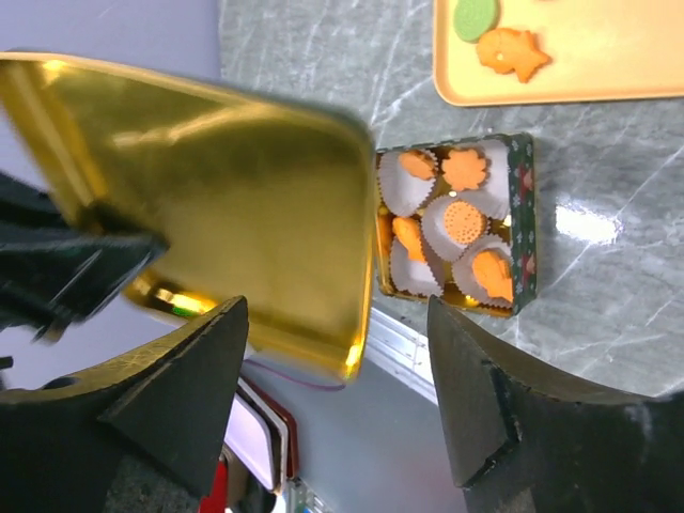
<question>Copying the photo's arrangement of the orange cookie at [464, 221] and the tin lid onto a shelf, which side would the orange cookie occupy, right or left?
(A) right (B) left</question>
<answer>(A)</answer>
<question>Split the photo with one vertical cut so the orange cookie and the tin lid land in different parts: is the orange cookie in the right or left part?
(A) left (B) right</question>
<answer>(B)</answer>
<question>Would the tin lid need a longer hook than the orange cookie to pull it in to the camera?
(A) yes (B) no</question>
<answer>(B)</answer>
<question>When painting this scene from back to front, would the tin lid be painted before the orange cookie?
(A) no (B) yes</question>
<answer>(A)</answer>
